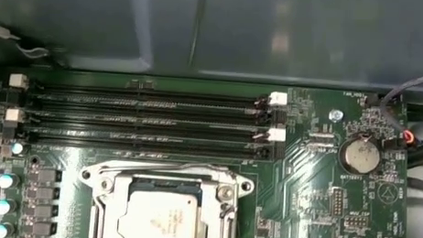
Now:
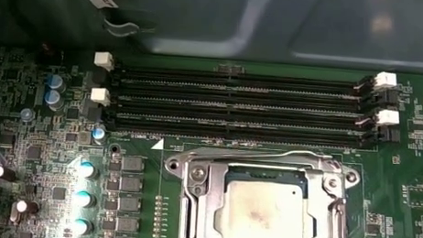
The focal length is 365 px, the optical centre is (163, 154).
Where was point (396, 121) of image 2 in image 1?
[283, 138]
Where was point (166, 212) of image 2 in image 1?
[79, 217]
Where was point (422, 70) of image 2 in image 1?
[321, 84]
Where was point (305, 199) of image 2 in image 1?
[199, 207]
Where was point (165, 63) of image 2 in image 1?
[81, 79]
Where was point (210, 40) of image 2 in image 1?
[120, 59]
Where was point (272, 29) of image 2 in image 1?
[168, 55]
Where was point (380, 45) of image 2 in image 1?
[273, 66]
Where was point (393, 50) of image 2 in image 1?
[287, 70]
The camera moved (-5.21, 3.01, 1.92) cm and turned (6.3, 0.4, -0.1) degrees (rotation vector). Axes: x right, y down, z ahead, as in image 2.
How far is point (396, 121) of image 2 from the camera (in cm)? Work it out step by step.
Same point in image 1: (283, 138)
Lens distortion: small
With the camera's turn undone = (283, 138) rotated by (-6.3, -0.4, 0.1) degrees = (280, 178)
Disparity in x = 280 - 396 = -116 px
Pixels from centre = 280 - 163 = 117 px
Depth = (focal length * move right - pixels from centre * move ahead) / disparity = (365 * (-5.21) - 117 * 1.92) / (-116) = (-1901.65 - 224.64) / (-116) = -2126.29 / (-116) = 18.3 cm
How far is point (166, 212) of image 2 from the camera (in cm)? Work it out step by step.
Same point in image 1: (79, 217)
Lens distortion: small
With the camera's turn undone = (79, 217) rotated by (-6.3, -0.4, 0.1) degrees = (74, 259)
Disparity in x = 74 - 166 = -92 px
Pixels from centre = 74 - 163 = -89 px
Depth = (focal length * move right - pixels from centre * move ahead) / disparity = (365 * (-5.21) - (-89) * 1.92) / (-92) = (-1901.65 - (-170.88)) / (-92) = -1730.77 / (-92) = 18.8 cm
